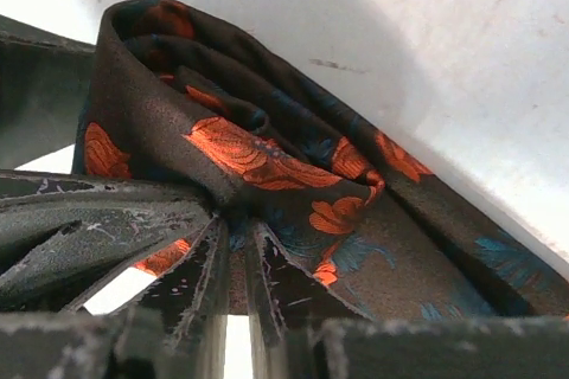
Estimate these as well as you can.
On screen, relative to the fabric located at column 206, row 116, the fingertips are lower.
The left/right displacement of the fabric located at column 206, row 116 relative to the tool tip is 0.7 cm to the left.
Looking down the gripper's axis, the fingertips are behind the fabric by 0.9 cm.
